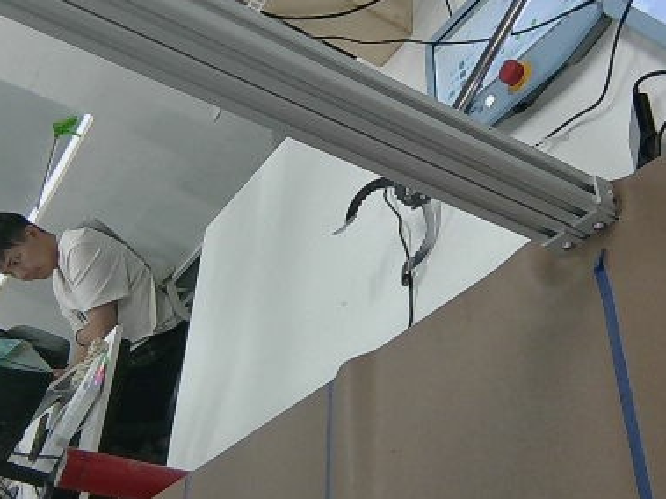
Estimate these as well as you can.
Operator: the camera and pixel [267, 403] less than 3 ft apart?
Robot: No
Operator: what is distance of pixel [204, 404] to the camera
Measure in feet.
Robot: 5.0 ft
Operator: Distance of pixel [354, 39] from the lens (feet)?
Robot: 4.1 ft
